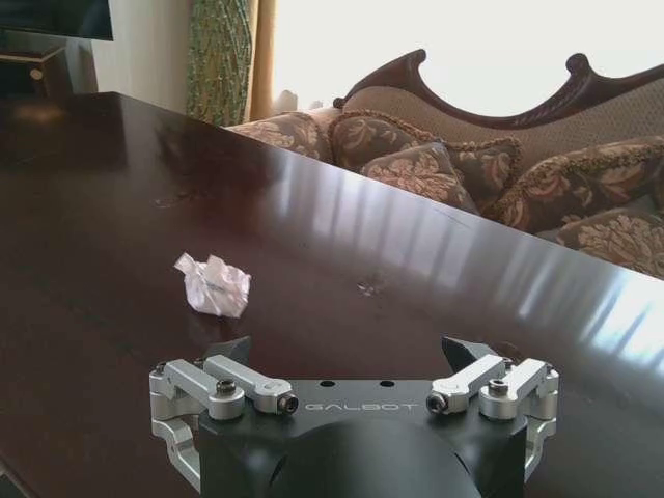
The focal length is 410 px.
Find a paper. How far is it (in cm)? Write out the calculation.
Location: (215, 286)
Opposite edges: (183, 281), (248, 291)
Span in pixels = √((248 − 183)² + (291 − 281)²) = 66 px
True span ≈ 4.4 cm
Depth = focal length × true span ÷ span in pixels = 410 × 4.4 ÷ 66 = 27.3 cm
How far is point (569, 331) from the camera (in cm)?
31.4
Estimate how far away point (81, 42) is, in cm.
218.3
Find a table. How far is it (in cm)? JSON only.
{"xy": [105, 209], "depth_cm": 37.3}
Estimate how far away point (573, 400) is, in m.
0.254
